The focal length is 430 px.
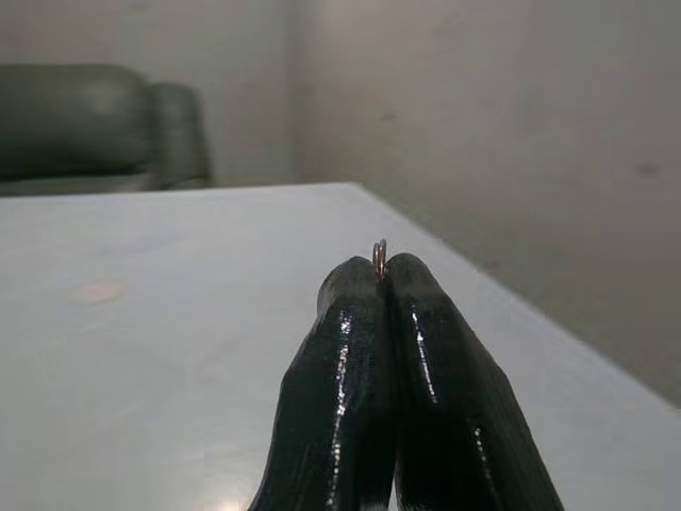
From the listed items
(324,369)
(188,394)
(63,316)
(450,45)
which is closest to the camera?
(324,369)

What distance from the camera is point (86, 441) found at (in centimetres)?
24.7

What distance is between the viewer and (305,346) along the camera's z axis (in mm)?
68

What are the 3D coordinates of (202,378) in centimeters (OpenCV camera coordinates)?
(-9.3, 9.0, 29.9)

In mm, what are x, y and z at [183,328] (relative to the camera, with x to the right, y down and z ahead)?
(-127, 66, 357)

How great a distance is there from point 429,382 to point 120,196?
36.39 inches

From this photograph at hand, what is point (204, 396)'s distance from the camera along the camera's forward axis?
11.12 inches

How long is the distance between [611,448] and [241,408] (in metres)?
0.216

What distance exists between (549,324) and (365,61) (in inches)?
31.43

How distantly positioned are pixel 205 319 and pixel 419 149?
1.948ft

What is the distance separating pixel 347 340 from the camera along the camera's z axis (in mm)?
66

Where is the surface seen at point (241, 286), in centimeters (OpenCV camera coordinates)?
(-9.4, 3.7, 42.4)

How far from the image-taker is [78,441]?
24.7 centimetres

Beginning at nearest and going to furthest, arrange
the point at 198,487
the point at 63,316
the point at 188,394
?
the point at 198,487, the point at 188,394, the point at 63,316

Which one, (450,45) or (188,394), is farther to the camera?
(450,45)

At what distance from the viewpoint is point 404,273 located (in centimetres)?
8.8

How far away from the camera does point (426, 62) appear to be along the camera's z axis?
2.657ft

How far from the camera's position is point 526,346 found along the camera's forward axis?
0.333 metres

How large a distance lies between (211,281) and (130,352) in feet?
0.404

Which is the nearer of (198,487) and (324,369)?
(324,369)

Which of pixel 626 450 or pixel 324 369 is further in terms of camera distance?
pixel 626 450

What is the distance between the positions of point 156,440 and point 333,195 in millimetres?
613

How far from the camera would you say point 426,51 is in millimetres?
809
